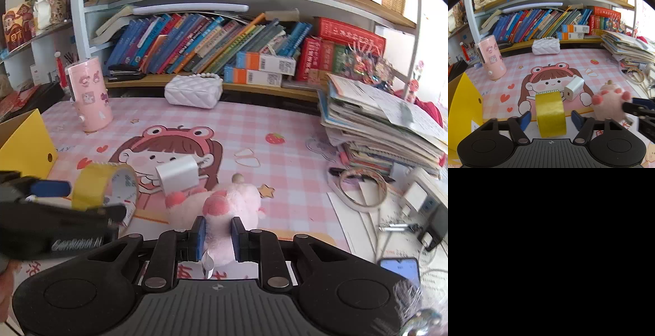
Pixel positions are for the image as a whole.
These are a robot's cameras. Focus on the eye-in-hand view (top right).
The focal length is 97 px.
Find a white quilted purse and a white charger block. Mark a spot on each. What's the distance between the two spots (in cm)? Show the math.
White quilted purse: at (545, 47), depth ≈ 38.2 cm
White charger block: at (573, 90), depth ≈ 21.2 cm
Gap across the image ≈ 19.4 cm
Depth gap = 38.2 - 21.2 = 17.0 cm
Total distance = √(gap across the image² + depth gap²) = √(19.4² + 17.0²) = 25.8 cm
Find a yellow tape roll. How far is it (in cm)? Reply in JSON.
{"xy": [551, 113], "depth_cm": 13.8}
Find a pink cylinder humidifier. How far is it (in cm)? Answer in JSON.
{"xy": [491, 58], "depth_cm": 27.3}
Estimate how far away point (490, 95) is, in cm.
27.8
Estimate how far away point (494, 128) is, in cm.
6.9
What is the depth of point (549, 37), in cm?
46.7
